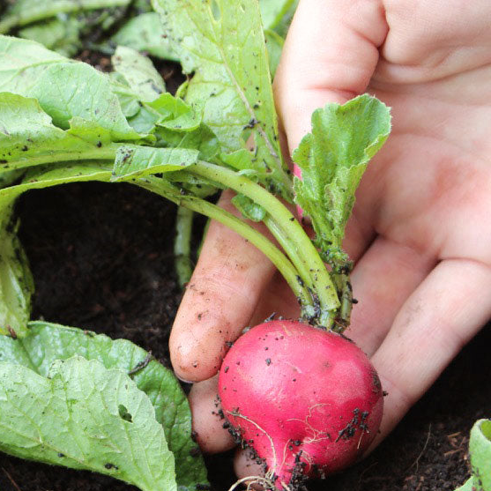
Distance of the red radish at pixel column 301, row 398 from the lens, in inches?
9.7 in.
distance camera the green stem cluster at pixel column 279, row 226
Answer in inches.
10.2 in.
In this picture, how far from the camera is the surface at column 186, row 357, in inches?
10.3 in.
